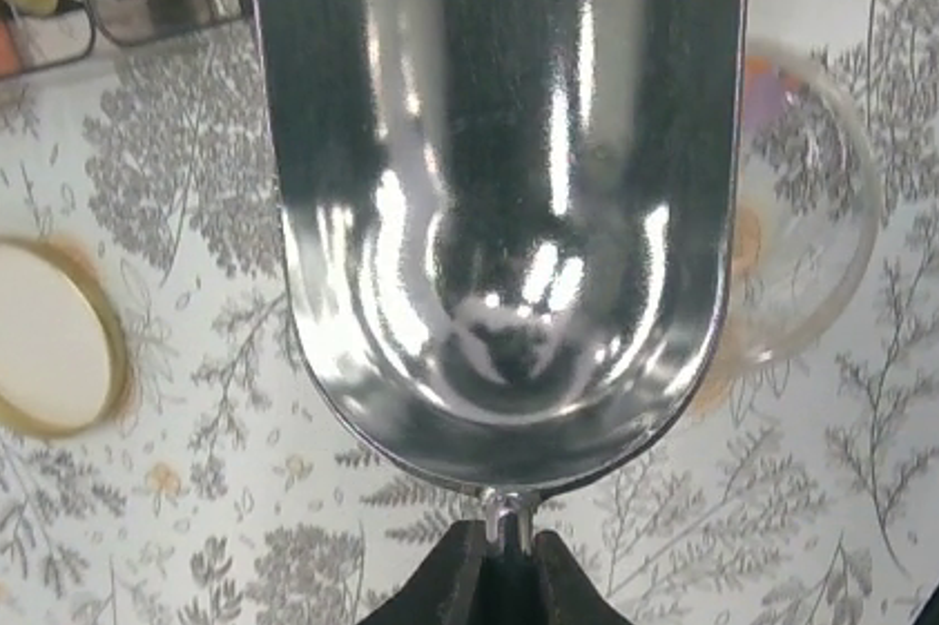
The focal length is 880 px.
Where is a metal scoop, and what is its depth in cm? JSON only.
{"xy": [502, 72], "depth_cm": 10.2}
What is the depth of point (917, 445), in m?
0.29
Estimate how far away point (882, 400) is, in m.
0.28
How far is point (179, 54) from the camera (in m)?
0.29
